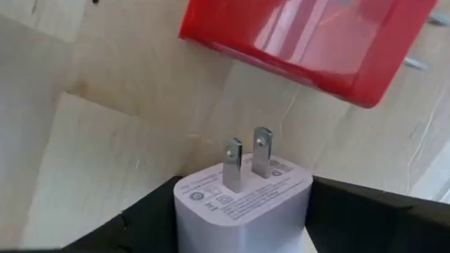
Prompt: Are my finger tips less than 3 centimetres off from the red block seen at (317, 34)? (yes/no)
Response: no

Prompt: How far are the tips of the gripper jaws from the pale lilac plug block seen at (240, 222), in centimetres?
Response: 3.4

